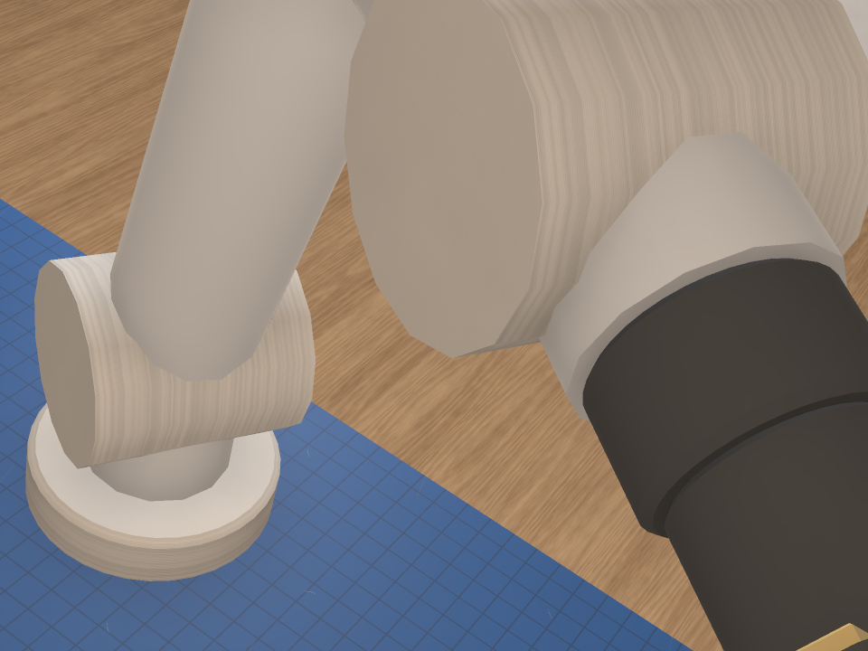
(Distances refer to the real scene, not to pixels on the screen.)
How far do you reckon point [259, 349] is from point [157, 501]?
11.3 cm
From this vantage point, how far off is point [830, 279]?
34.6 cm
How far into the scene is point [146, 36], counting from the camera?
268.0 cm
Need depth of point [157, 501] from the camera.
74.2 cm
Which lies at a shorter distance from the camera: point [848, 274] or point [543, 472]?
point [543, 472]
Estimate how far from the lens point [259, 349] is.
69.3 cm
